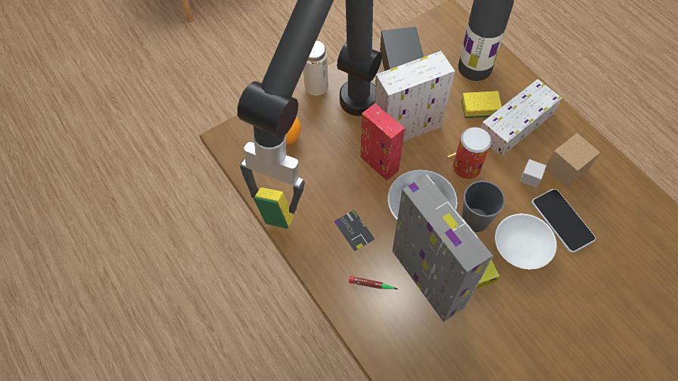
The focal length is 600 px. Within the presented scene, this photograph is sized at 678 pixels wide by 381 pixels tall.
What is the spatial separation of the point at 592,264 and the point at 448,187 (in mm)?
346

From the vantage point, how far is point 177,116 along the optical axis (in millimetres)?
2426

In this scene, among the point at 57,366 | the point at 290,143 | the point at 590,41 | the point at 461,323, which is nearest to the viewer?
the point at 461,323

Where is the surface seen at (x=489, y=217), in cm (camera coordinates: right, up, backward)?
(31.1, -5.5, -124.6)

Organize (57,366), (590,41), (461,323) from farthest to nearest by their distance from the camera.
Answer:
(590,41), (57,366), (461,323)

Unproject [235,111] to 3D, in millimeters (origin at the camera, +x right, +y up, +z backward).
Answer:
(-416, 318, -2432)

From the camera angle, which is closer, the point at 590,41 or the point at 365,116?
the point at 365,116

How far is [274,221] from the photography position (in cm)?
130.2

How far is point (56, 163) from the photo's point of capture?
232.5 cm

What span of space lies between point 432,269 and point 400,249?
0.418 feet

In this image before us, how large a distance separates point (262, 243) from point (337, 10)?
45.48 inches

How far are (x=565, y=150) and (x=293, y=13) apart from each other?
0.700m

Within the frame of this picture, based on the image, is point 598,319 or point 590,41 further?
point 590,41

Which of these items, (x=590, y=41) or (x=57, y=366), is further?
(x=590, y=41)

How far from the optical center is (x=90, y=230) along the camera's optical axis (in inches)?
86.04

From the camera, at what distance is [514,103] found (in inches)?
56.23

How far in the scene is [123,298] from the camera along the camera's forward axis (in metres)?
2.061

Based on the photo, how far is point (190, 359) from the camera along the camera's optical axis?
6.425ft

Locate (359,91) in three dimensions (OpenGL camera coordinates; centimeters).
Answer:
(4.9, 23.5, -143.6)

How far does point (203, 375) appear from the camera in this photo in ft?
6.343

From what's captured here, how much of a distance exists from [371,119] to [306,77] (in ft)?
0.904

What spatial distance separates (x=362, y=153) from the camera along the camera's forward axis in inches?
55.52

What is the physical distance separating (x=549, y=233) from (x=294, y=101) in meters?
0.646
